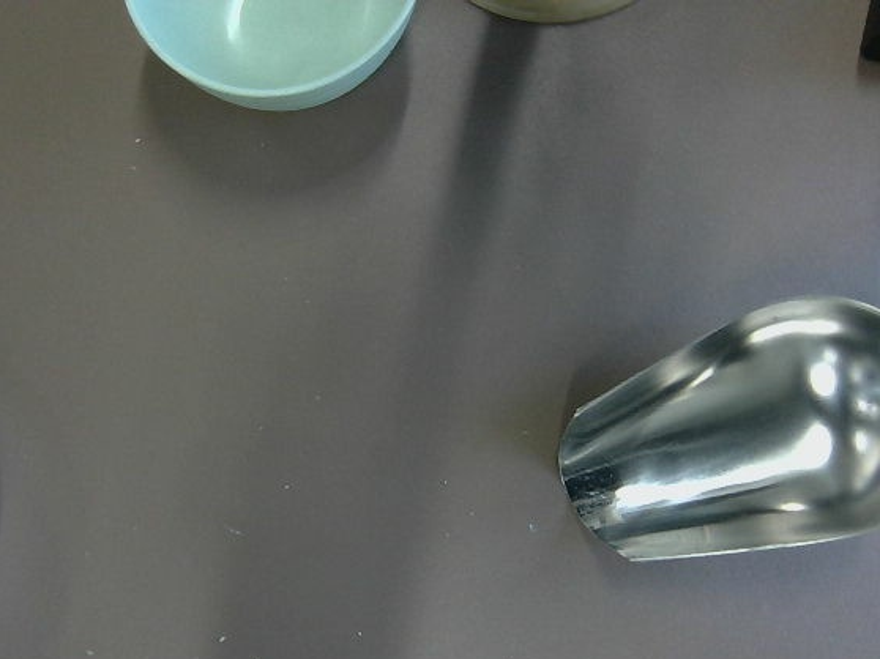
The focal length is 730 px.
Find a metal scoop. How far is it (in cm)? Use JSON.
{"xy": [732, 434], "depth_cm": 32.2}
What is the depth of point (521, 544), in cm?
33.9
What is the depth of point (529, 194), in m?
0.354
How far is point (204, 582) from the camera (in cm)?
34.8
